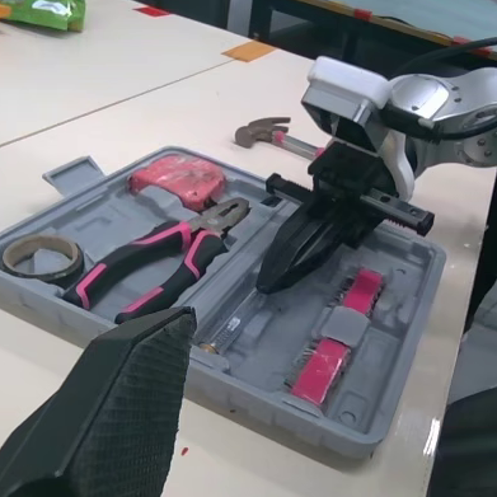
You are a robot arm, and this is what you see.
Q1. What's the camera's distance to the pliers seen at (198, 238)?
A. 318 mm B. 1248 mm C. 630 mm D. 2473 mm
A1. A. 318 mm

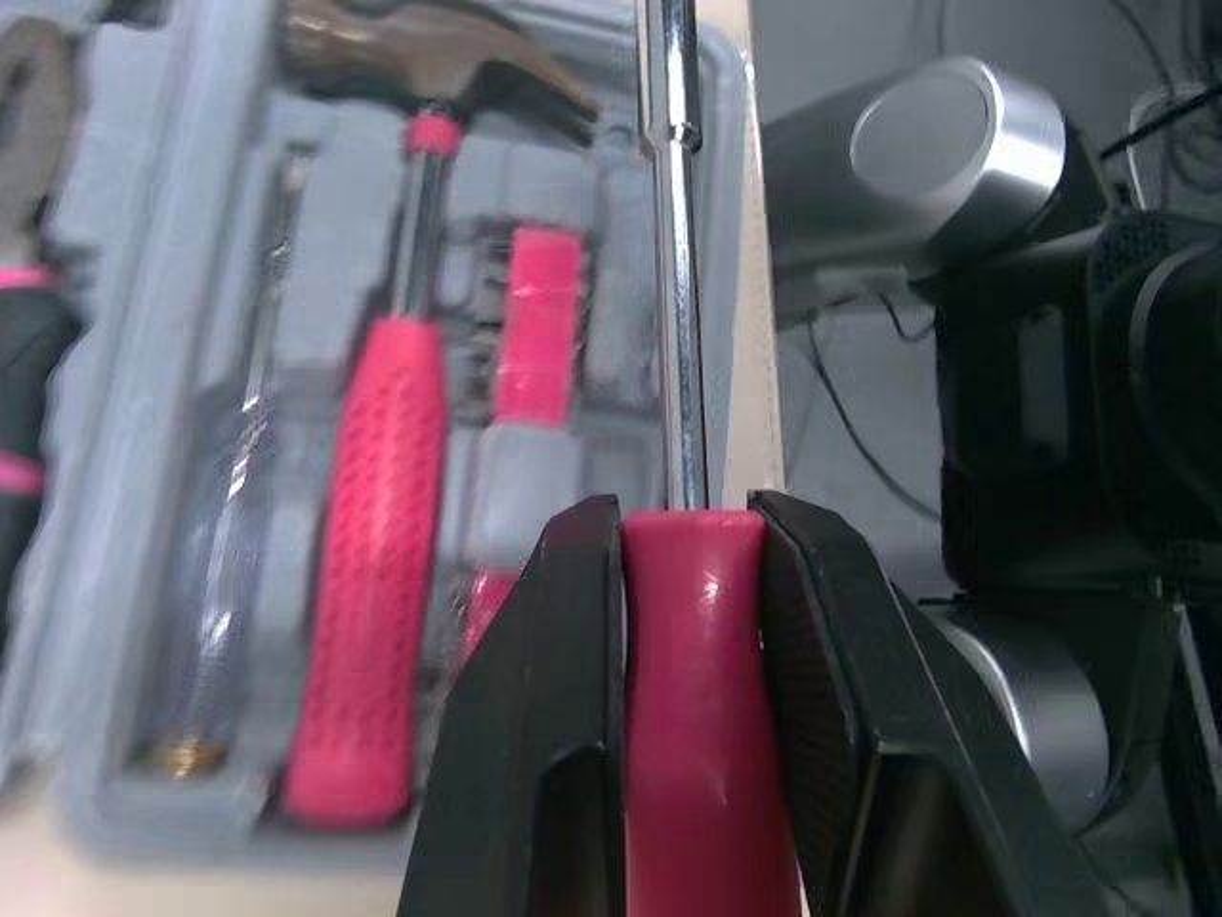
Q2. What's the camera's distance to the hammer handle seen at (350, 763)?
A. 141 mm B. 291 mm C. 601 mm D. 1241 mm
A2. A. 141 mm

